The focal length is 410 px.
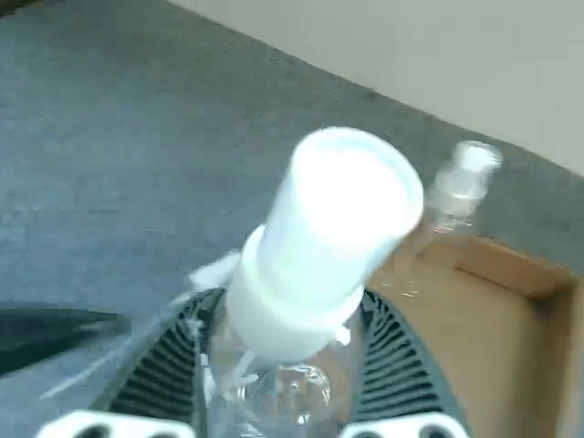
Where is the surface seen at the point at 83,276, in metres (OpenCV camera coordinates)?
(-0.166, 0.044, 0.313)

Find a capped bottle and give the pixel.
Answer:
(320, 228)

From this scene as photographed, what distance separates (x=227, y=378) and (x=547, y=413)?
23.5cm

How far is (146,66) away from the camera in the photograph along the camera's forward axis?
0.478m

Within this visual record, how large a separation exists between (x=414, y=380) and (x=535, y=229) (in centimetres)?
32.0

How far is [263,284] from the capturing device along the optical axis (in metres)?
0.093

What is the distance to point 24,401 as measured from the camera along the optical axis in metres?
0.260

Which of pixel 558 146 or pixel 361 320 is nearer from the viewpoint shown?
pixel 361 320

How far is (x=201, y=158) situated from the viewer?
39.3cm

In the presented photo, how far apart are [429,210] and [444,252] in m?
0.031

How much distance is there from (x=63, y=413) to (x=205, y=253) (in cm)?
13.9

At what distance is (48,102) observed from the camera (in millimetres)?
434

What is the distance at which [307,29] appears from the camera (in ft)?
1.536

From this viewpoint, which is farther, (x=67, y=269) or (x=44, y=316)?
(x=67, y=269)

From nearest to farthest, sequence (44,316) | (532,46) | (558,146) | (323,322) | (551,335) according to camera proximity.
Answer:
(323,322), (44,316), (551,335), (532,46), (558,146)

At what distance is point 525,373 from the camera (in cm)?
28.2

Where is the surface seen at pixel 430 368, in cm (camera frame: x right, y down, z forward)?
(2.8, 3.3, 9.1)

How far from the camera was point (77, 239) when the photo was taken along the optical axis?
334 millimetres
